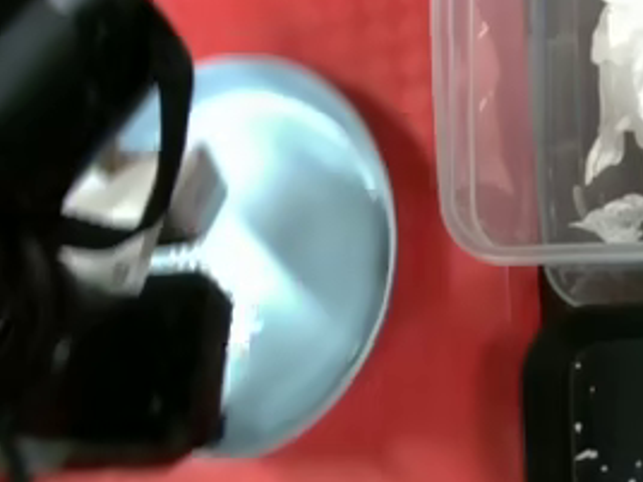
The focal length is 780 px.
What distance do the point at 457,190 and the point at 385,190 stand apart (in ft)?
0.346

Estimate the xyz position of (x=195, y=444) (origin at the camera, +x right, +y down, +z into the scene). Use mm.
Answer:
(-40, 67, 258)

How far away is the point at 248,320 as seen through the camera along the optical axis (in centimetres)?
36.9

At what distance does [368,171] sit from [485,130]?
106 mm

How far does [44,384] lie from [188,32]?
0.787 feet

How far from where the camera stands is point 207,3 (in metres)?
0.422

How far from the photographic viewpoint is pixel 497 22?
26.8cm

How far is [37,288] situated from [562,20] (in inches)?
8.97

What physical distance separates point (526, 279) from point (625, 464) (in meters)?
0.082

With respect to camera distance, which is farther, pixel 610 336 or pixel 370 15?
pixel 370 15

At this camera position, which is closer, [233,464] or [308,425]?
[308,425]

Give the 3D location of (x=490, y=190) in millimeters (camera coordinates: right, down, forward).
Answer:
(53, -16, 239)

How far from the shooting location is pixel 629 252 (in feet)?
0.673

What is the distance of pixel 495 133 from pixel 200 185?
128 mm

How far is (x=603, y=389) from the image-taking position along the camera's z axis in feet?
0.945

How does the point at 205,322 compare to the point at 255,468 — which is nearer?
the point at 205,322

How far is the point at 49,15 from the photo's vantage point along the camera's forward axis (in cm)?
19.3

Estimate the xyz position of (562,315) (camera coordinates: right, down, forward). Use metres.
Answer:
(0.093, 0.029, 0.291)

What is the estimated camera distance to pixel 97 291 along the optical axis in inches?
9.97

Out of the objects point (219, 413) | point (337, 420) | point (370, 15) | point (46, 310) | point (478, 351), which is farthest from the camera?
point (370, 15)

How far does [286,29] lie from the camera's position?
394 mm

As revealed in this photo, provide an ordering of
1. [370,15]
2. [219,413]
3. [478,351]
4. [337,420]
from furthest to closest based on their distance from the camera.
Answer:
[370,15] → [337,420] → [478,351] → [219,413]

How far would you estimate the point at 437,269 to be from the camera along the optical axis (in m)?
0.333
